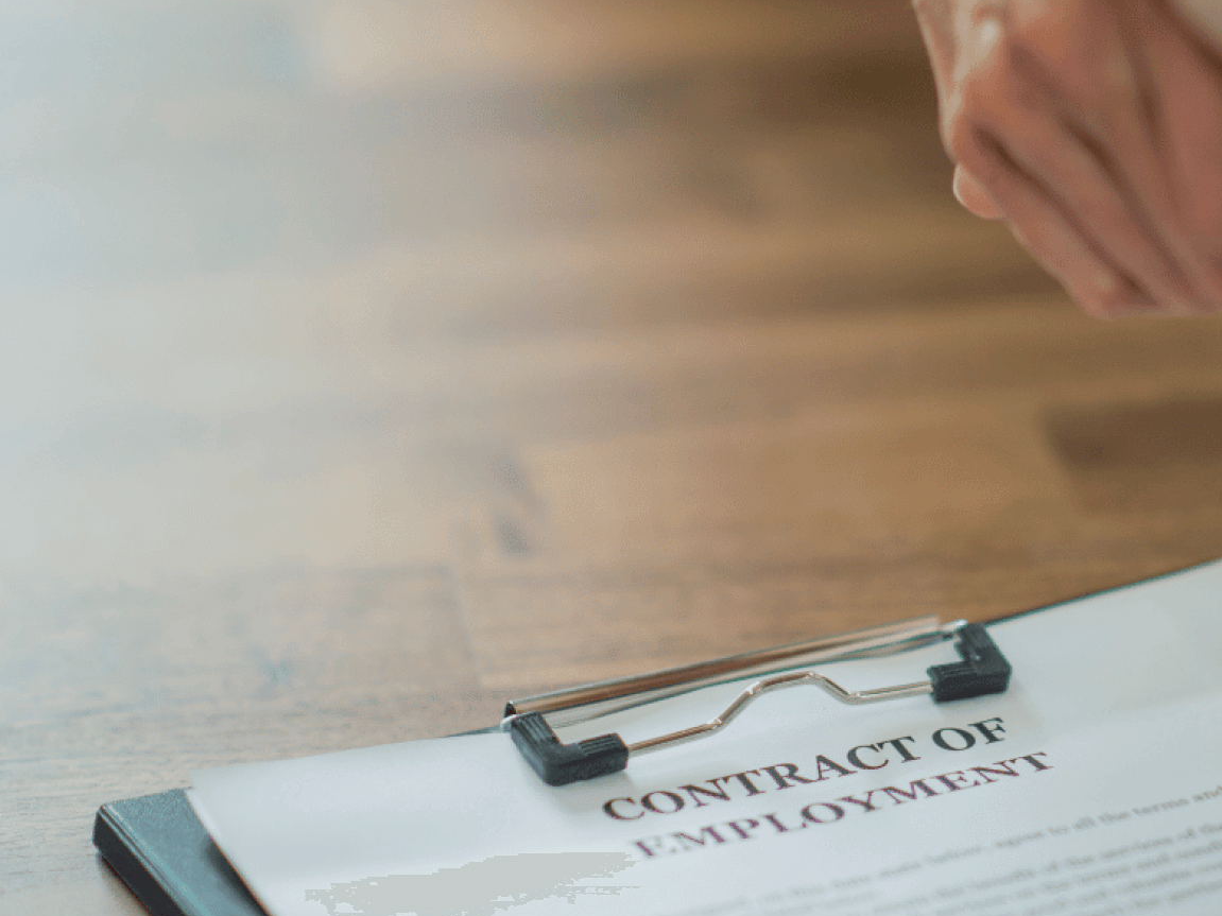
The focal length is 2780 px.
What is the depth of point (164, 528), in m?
0.634
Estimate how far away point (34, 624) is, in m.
0.588
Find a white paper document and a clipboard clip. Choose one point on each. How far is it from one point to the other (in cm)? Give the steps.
White paper document: pixel (946, 822), depth ≈ 49.8 cm
Clipboard clip: pixel (686, 678), depth ≈ 54.2 cm
Offset across the image ≈ 5.6 cm
Depth offset = 54.2 - 49.8 = 4.4 cm
Distance = sqrt(offset across the image^2 + depth offset^2) = sqrt(5.6^2 + 4.4^2) = 7.1 cm
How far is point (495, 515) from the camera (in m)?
0.649
